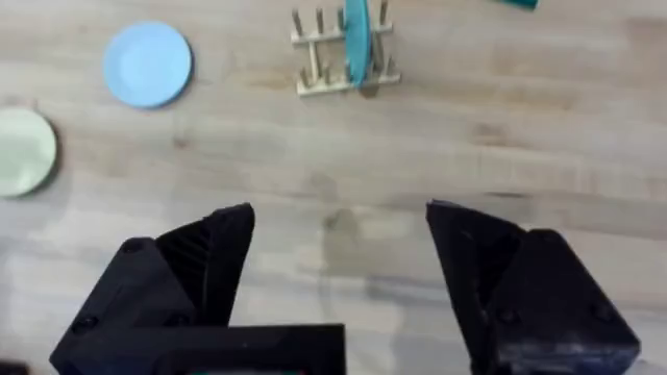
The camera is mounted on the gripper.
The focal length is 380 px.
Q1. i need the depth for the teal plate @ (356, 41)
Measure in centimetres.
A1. 38.4 centimetres

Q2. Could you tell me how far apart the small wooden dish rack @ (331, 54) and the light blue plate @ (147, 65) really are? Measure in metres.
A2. 0.238 metres

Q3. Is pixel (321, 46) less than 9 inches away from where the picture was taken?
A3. Nope

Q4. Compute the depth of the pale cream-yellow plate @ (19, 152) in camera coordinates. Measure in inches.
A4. 19.3 inches

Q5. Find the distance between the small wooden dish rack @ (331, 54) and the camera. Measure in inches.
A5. 19.1 inches

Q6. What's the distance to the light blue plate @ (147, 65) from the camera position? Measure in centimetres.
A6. 49.0 centimetres

